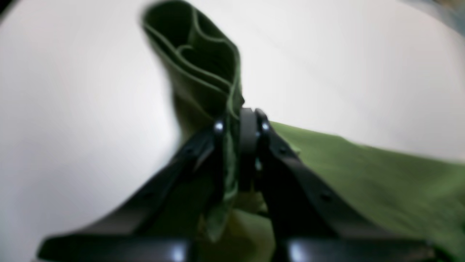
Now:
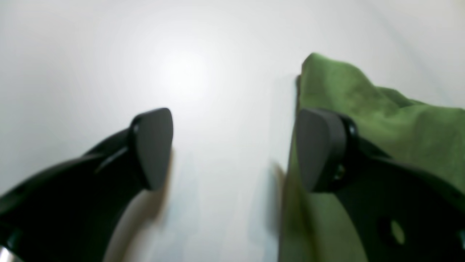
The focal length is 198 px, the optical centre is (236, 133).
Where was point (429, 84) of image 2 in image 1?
[377, 129]
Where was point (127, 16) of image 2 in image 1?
[166, 108]
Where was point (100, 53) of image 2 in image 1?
[151, 132]
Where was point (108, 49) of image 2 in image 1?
[156, 129]
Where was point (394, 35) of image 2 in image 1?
[346, 97]
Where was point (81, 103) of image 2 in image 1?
[142, 163]
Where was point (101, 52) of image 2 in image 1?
[152, 132]
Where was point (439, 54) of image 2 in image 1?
[384, 105]
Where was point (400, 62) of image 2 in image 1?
[351, 115]
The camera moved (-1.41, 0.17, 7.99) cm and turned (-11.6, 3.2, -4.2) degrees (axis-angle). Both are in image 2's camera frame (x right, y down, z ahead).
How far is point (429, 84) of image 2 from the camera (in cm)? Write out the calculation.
Match in image 1: (377, 129)
Lens distortion: small
Without the rotation = (377, 129) rotated by (11.6, -3.2, 4.2) degrees = (365, 99)
Shift in x = 365 - 429 = -64 px
Pixels from centre = 365 - 236 = 129 px
Depth = (focal length * move right - pixels from centre * move ahead) / shift = (198 * (-1.41) - 129 * 7.99) / (-64) = (-279.18 - 1030.71) / (-64) = -1309.89 / (-64) = 20.5 cm
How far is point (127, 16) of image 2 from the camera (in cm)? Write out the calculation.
Match in image 1: (166, 108)
Lens distortion: small
Without the rotation = (166, 108) rotated by (11.6, -3.2, 4.2) degrees = (153, 59)
Shift in y = 59 - 16 = 43 px
Pixels from centre = 59 - 133 = -74 px
Depth = (focal length * move down - pixels from centre * move ahead) / shift = (198 * 0.17 - (-74) * 7.99) / 43 = (33.66 - (-591.26)) / 43 = 624.92 / 43 = 14.5 cm
